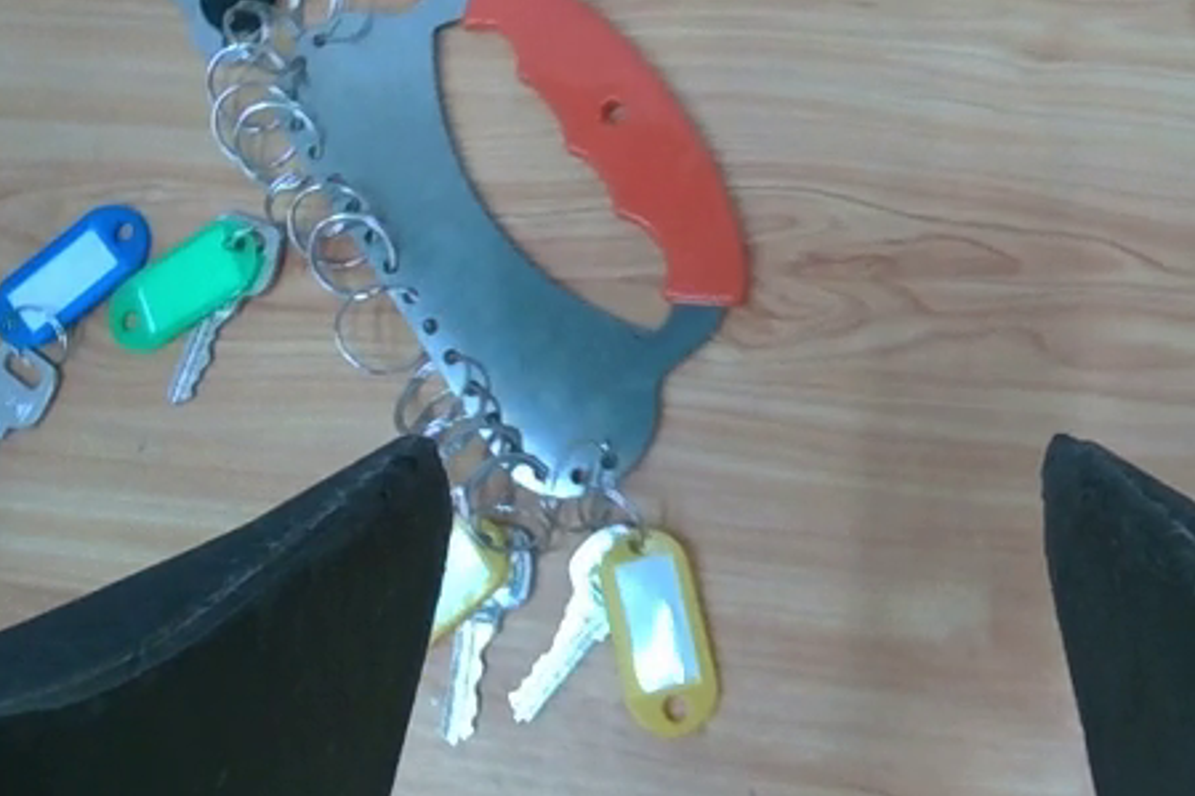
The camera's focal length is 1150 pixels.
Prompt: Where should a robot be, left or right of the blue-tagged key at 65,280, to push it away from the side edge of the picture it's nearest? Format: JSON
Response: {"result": "left"}

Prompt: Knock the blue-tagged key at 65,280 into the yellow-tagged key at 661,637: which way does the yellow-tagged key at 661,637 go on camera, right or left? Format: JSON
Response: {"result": "right"}

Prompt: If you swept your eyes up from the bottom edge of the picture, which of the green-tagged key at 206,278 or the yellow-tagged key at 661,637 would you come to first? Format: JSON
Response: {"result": "the yellow-tagged key"}

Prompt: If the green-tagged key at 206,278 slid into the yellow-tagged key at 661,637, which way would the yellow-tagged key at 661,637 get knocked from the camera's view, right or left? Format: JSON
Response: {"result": "right"}

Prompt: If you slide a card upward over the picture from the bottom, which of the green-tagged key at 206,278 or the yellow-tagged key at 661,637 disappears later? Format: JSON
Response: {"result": "the green-tagged key"}

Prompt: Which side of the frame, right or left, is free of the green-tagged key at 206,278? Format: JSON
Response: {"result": "right"}

